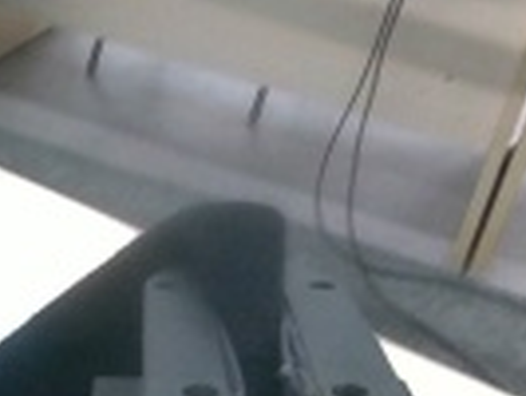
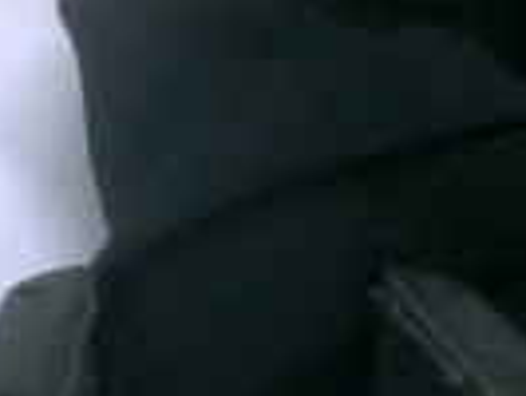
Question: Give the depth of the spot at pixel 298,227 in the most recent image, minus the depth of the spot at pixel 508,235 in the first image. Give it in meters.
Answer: -1.63

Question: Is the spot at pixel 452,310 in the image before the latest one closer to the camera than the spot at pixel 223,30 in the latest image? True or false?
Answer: false

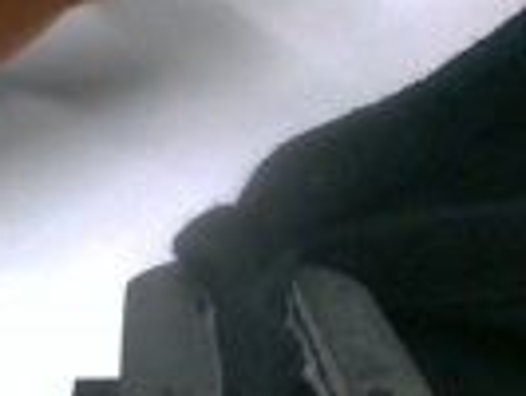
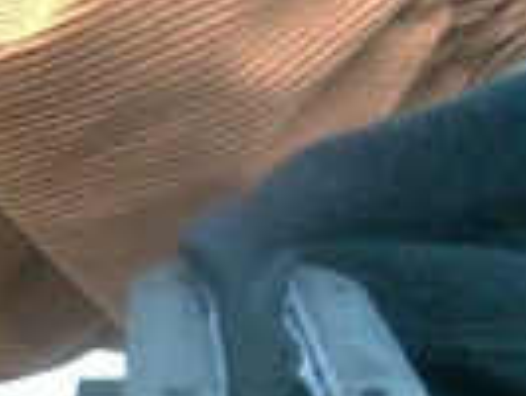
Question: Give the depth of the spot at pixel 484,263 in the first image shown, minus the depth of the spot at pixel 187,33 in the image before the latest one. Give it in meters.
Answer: 1.33

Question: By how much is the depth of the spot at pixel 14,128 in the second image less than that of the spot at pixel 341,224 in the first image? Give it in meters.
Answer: 1.51

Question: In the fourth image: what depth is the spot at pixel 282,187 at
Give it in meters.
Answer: 0.13

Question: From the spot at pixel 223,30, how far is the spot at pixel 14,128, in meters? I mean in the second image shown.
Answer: 0.06

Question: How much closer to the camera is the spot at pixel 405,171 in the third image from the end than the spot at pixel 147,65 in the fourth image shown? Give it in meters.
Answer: 0.03

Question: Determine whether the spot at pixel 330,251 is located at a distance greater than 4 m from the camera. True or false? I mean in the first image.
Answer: false

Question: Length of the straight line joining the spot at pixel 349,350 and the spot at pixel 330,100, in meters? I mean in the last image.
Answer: 0.08

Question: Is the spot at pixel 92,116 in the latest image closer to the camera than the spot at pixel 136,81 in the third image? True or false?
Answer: true

